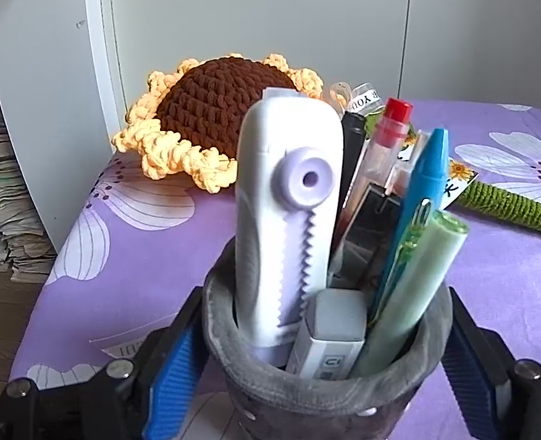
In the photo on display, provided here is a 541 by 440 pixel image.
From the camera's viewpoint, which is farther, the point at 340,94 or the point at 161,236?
the point at 340,94

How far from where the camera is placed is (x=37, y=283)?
92.8 centimetres

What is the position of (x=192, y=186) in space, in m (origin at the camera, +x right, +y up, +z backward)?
(-0.068, 0.028, -0.324)

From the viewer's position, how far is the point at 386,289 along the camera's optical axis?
0.318 feet

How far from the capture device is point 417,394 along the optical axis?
0.17m

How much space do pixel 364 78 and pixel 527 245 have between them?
0.50 metres

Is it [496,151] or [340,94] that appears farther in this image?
[496,151]

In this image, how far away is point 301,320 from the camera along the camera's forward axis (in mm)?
104

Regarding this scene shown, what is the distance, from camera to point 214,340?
93mm

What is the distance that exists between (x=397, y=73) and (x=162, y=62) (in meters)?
0.44

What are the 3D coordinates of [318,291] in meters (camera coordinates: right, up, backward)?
(0.013, -0.020, -0.102)

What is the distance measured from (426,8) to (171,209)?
1.885ft

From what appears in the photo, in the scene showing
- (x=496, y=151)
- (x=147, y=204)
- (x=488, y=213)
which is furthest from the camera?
(x=496, y=151)

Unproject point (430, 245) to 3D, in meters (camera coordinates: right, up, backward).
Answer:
(0.037, -0.006, -0.084)

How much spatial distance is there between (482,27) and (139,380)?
0.78m

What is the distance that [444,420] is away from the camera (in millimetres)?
153

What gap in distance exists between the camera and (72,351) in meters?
0.20

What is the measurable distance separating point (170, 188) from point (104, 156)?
0.41 meters

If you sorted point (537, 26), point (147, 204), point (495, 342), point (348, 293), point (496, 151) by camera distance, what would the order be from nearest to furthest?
point (495, 342)
point (348, 293)
point (147, 204)
point (496, 151)
point (537, 26)

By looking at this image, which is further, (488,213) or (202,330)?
(488,213)

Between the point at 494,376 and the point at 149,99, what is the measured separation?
1.155ft

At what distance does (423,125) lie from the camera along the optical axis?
0.40 metres

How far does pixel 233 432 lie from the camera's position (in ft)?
0.52
